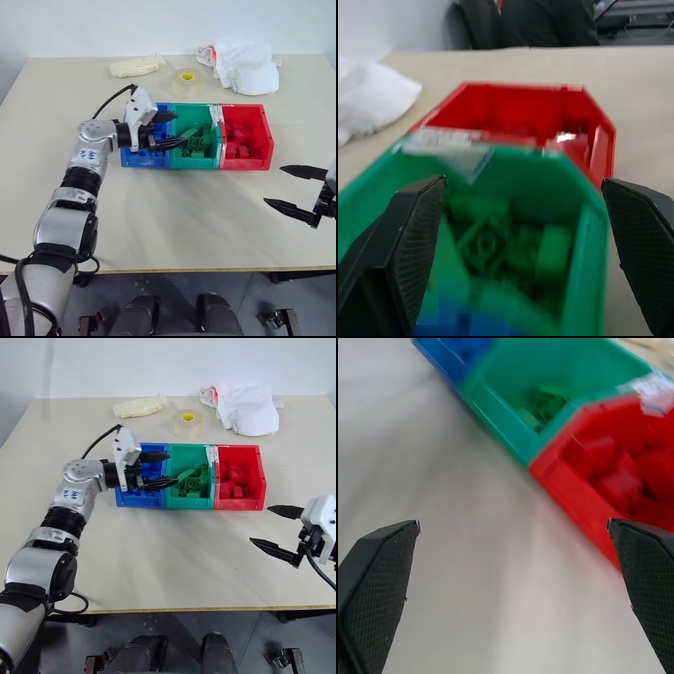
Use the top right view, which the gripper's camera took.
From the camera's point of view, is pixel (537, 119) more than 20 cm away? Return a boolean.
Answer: True
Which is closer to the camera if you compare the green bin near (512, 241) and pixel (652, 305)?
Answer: Pixel (652, 305).
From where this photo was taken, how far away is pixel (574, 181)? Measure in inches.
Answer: 7.7 in.
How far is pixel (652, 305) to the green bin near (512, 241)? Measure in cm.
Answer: 15.0 cm.
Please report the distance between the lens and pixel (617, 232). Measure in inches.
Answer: 3.5 in.
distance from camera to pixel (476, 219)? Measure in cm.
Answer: 22.3 cm.
